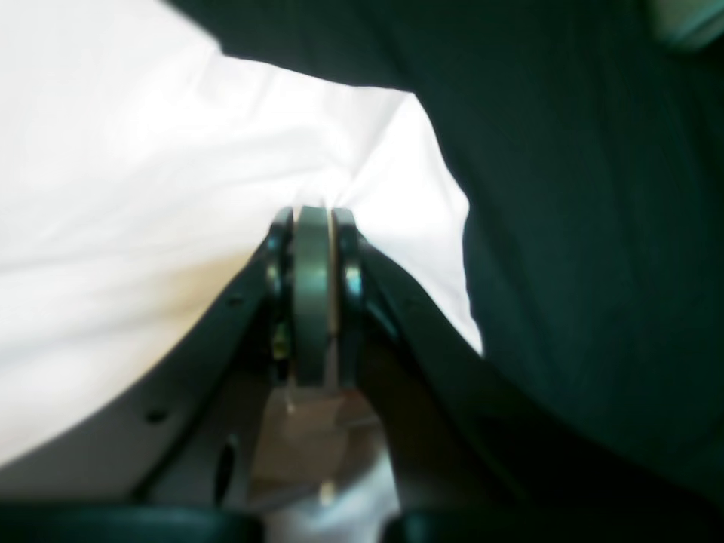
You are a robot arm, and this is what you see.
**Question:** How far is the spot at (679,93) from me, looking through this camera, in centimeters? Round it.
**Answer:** The image puts the spot at (679,93) at a depth of 20 cm.

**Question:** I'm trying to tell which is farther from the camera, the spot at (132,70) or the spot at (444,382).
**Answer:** Given the spot at (132,70) and the spot at (444,382), the farther one from the lens is the spot at (132,70).

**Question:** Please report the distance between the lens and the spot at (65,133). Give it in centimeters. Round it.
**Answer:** From the lens, the spot at (65,133) is about 15 cm away.

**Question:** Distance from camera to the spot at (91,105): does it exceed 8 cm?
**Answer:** Yes

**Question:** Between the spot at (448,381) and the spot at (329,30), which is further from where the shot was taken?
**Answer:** From the camera's viewpoint, the farther of the spot at (329,30) and the spot at (448,381) is the spot at (329,30).

